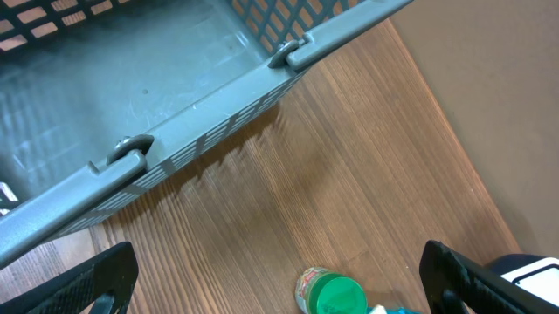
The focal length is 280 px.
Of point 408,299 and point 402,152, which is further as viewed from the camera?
point 402,152

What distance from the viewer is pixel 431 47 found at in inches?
20.78

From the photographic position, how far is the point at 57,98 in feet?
1.154

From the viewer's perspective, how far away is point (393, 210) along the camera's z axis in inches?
18.69

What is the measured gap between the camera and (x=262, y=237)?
408 millimetres

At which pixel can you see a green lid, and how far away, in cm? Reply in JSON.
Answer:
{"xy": [336, 295], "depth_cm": 33.3}

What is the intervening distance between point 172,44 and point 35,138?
20.8 cm

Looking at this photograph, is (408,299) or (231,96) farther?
(408,299)

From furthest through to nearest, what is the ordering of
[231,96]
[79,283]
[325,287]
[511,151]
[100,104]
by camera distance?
[511,151]
[100,104]
[325,287]
[231,96]
[79,283]

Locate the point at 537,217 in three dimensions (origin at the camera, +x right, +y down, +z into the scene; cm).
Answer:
(45.1, 10.5, 49.0)

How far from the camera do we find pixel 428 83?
561mm

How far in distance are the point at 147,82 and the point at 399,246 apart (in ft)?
1.502

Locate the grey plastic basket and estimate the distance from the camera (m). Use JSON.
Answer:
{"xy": [132, 97], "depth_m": 0.374}

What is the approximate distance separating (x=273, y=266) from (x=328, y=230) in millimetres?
100

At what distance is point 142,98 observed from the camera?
0.377m

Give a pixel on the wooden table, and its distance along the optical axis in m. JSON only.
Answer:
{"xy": [349, 175], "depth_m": 0.468}

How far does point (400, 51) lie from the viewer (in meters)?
0.561

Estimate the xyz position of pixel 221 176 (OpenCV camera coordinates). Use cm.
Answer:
(-8.6, 2.8, 41.3)

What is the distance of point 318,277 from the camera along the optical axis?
0.358 metres

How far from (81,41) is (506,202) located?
74.1cm
